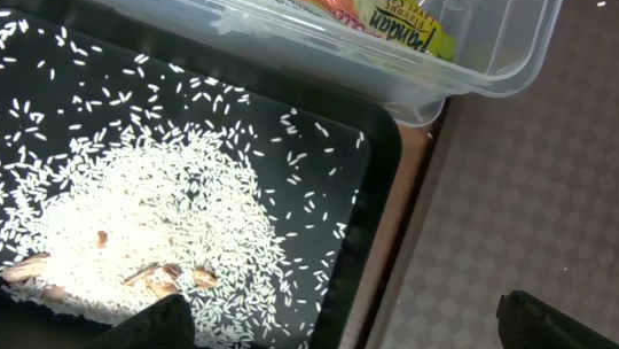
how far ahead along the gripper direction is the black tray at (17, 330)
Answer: 8.5 cm
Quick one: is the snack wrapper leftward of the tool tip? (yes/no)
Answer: no
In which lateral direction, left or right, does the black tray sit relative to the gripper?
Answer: left
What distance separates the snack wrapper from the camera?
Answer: 22.2 cm
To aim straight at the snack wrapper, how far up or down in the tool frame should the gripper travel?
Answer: up 7.1 cm
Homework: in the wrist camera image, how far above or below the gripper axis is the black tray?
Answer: down 10.2 cm
